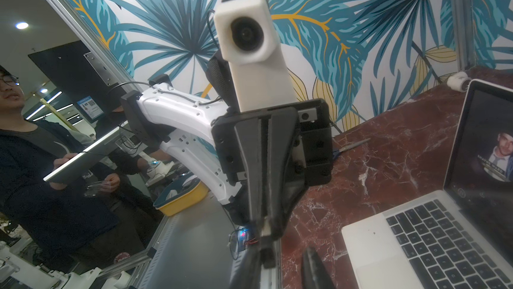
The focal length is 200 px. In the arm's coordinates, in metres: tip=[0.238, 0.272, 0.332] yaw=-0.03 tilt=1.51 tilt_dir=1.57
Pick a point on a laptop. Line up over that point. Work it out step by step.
Laptop: at (461, 256)
Spot straight below the gripper: (281, 257)
Offset right in the picture ~ 0.159 m
Offset up in the picture ~ 0.129 m
Picture right, in the arm's axes = (cos(yaw), sin(yaw)) = (cos(-0.03), sin(-0.03)) = (1.000, -0.030)
Picture up, in the arm's axes = (-sin(yaw), cos(yaw)) = (0.030, 1.000)
Move = offset right * picture right + offset up * picture up = 0.159 * (1.000, -0.030) + 0.129 * (0.030, 1.000) = (0.163, 0.124) m
Goal = tip + move = (0.238, 0.272) + (0.163, 0.124) = (0.401, 0.396) m
Length of the move = sqrt(0.163**2 + 0.124**2) = 0.205 m
Already lined up (within 0.02 m)? 0.205 >= 0.02, so no
